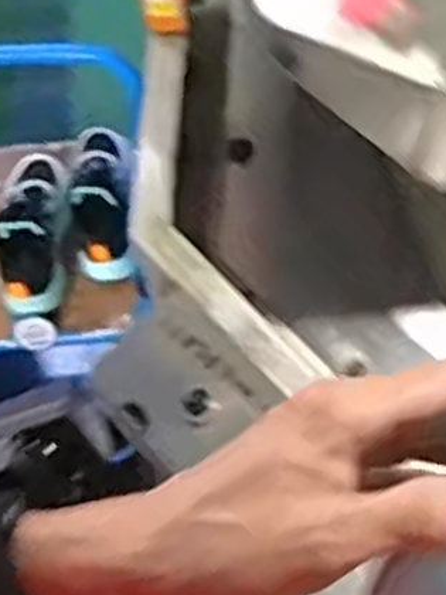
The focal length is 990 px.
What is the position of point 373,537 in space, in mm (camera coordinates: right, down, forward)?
(46, 74, 301)

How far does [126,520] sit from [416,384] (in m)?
0.11

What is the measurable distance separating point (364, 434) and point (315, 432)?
1.7 cm

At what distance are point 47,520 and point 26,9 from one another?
186.9 cm

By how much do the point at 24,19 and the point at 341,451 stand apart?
1891 millimetres

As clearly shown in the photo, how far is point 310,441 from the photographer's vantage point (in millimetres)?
321

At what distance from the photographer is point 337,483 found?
1.058ft

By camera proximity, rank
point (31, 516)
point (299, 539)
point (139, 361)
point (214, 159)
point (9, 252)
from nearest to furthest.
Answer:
point (299, 539) < point (31, 516) < point (139, 361) < point (214, 159) < point (9, 252)

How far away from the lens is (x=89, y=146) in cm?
122.5

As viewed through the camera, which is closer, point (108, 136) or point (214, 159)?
point (214, 159)

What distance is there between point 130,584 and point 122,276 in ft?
2.86

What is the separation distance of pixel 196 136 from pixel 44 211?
26.7cm

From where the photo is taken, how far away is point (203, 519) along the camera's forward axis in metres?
0.31

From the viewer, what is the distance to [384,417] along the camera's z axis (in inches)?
12.92

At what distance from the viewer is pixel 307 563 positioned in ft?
0.98

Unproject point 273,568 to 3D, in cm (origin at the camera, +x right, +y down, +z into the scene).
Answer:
(1.6, 8.4, 30.2)

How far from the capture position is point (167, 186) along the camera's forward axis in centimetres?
82.4

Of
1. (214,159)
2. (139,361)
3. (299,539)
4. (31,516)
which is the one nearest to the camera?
(299,539)

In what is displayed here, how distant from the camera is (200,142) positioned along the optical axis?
37.66 inches

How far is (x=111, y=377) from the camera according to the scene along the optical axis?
2.564 feet

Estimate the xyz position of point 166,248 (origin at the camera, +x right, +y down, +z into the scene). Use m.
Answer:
(-0.045, -0.039, 0.817)

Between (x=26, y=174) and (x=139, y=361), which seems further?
(x=26, y=174)
